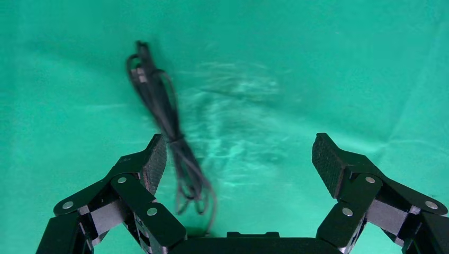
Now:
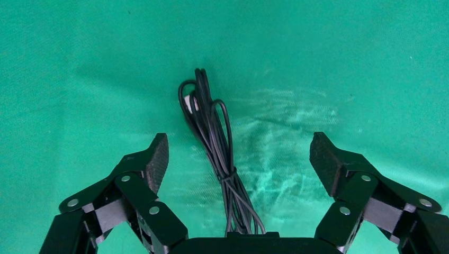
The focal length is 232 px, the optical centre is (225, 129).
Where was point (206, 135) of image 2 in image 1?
[155, 105]
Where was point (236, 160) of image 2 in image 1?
[186, 128]
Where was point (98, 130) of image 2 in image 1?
[51, 103]
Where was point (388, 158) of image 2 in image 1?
[326, 125]
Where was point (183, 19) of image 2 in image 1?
out of view
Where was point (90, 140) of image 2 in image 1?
[43, 112]
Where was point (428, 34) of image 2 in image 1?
[353, 12]
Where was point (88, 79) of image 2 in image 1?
[37, 53]
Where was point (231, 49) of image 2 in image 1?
[174, 24]
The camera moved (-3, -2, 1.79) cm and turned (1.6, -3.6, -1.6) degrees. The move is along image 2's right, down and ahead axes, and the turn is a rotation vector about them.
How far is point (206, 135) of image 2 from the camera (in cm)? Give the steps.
Match in image 1: (155, 105)
Lens distortion: small
Without the rotation = (155, 105) rotated by (-1.6, 3.6, 1.6) degrees = (171, 110)
Disparity in x = 171 - 206 = -35 px
Pixels from centre = 171 - 225 = -54 px
Depth = (focal length × move right - pixels from centre × move ahead) / disparity = (232 × (-3) - (-54) × 1.79) / (-35) = (-696 - (-96.66)) / (-35) = -599.34 / (-35) = 17.1 cm
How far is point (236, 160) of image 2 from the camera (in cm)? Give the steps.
Match in image 1: (186, 128)
Lens distortion: small
Without the rotation = (186, 128) rotated by (-1.6, 3.6, 1.6) degrees = (201, 134)
Disparity in x = 201 - 236 = -35 px
Pixels from centre = 201 - 225 = -24 px
Depth = (focal length × move right - pixels from centre × move ahead) / disparity = (232 × (-3) - (-24) × 1.79) / (-35) = (-696 - (-42.96)) / (-35) = -653.04 / (-35) = 18.7 cm
